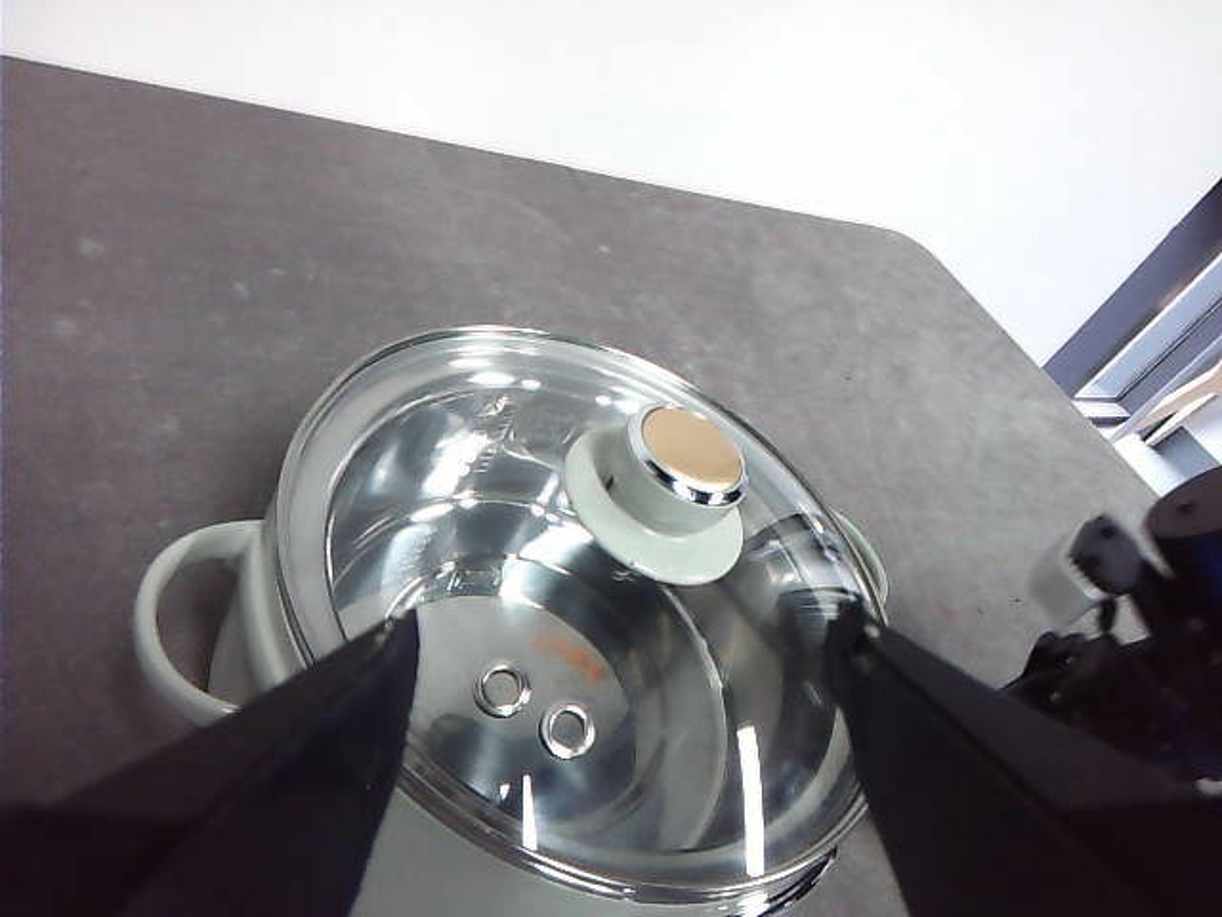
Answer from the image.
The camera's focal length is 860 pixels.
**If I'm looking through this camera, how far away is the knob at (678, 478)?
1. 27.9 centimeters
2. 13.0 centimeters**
1.

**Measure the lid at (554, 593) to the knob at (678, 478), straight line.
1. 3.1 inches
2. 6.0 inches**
2.

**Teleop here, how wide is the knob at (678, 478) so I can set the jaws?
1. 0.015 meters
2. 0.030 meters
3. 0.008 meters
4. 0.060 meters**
4.

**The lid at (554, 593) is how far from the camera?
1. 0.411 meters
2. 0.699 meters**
1.

